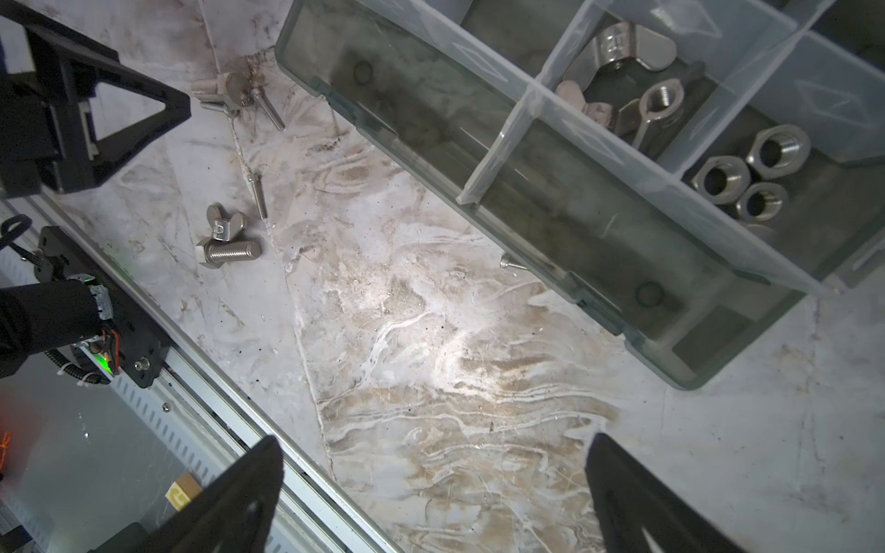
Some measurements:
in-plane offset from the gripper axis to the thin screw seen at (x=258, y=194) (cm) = 14.8 to the left, 2.6 up
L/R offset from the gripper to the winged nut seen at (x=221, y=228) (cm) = 18.1 to the left
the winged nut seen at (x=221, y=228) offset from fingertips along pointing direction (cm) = 19.5
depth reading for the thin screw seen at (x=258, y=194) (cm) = 26.6
